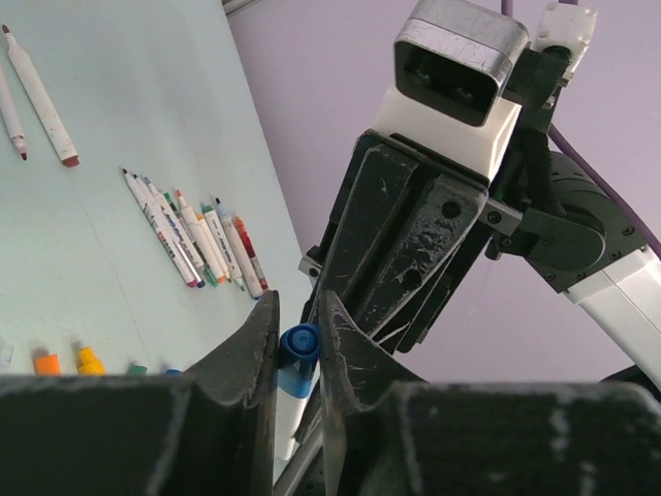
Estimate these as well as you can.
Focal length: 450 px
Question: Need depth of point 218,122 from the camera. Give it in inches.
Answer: 24.4 inches

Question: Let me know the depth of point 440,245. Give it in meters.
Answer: 0.185 meters

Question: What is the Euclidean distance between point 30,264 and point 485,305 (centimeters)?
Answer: 67.5 centimeters

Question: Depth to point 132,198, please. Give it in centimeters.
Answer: 40.8 centimeters

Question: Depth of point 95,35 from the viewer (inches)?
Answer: 16.6 inches

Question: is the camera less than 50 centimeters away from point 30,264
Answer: yes

